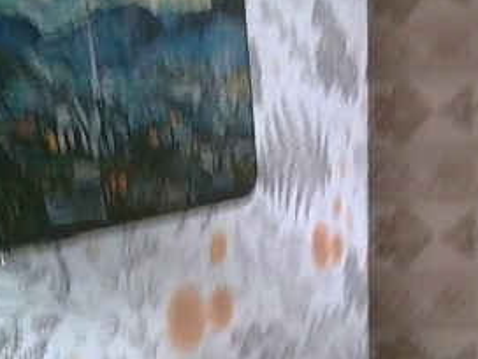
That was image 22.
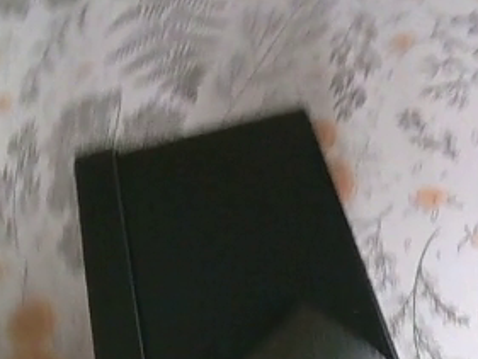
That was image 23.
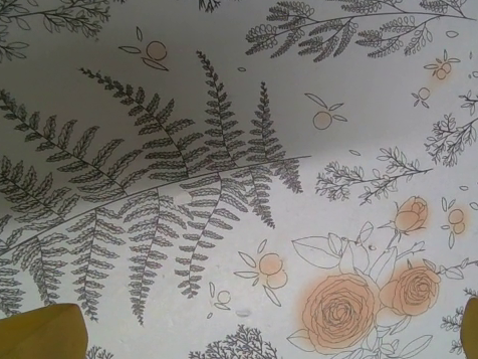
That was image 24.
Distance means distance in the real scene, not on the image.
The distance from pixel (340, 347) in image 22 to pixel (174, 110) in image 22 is 17.2 inches.
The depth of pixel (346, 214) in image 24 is 6.9 inches.
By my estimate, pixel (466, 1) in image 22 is 29.6 inches from the camera.
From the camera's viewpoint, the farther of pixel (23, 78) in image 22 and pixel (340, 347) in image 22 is pixel (340, 347) in image 22.
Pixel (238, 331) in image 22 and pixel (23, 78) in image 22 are 11.9 inches apart.
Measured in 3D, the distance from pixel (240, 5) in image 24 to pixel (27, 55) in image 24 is 3.2 inches.
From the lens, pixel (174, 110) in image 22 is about 9.7 inches away.
